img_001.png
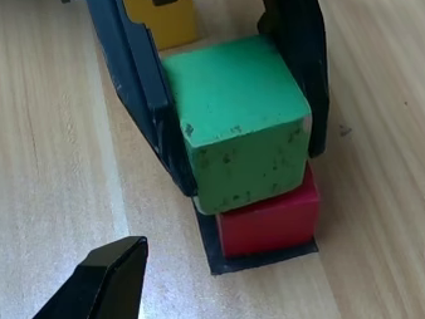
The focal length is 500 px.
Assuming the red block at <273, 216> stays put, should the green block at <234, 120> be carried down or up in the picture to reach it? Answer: Down
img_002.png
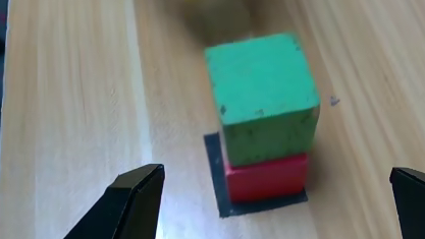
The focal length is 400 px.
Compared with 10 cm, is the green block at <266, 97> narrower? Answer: Yep
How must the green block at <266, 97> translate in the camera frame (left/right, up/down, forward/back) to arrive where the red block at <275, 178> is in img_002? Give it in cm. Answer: Right by 0.7 cm, then down by 3.6 cm, then forward by 3.8 cm
